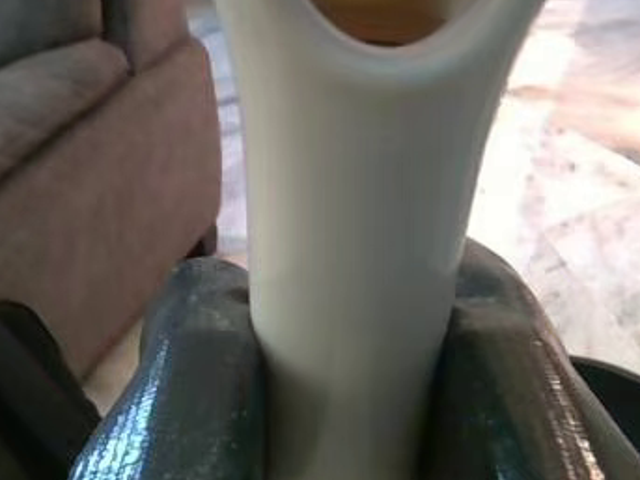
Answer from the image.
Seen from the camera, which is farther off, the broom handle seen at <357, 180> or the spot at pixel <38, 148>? the spot at pixel <38, 148>
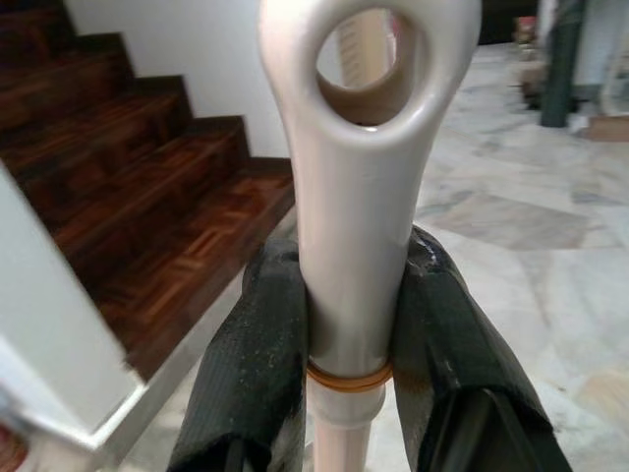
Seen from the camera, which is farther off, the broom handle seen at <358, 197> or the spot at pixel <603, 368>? the spot at pixel <603, 368>
